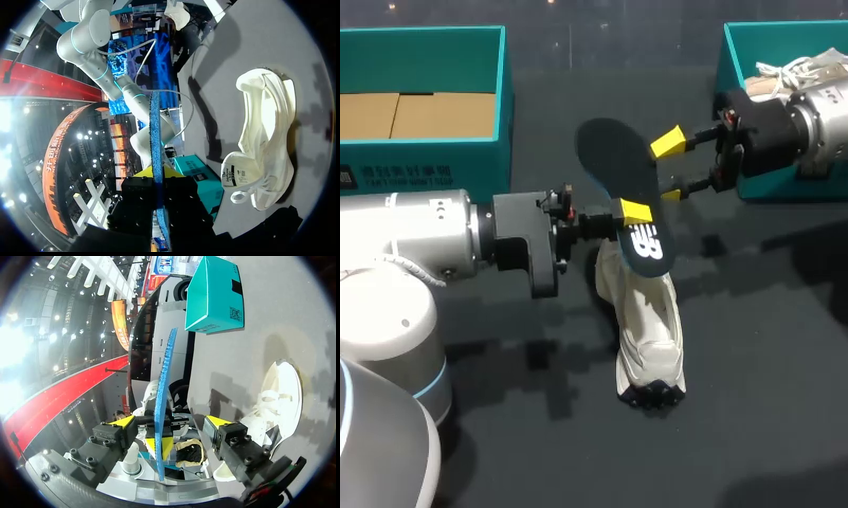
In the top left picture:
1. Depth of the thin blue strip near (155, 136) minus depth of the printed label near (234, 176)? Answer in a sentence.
I'd say -4.5 centimeters.
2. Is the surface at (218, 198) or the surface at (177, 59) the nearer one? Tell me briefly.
The surface at (218, 198).
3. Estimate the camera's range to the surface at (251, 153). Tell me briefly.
Roughly 14.9 centimeters from the viewpoint.
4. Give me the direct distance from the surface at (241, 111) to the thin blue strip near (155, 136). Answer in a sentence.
They're about 29.4 centimeters apart.
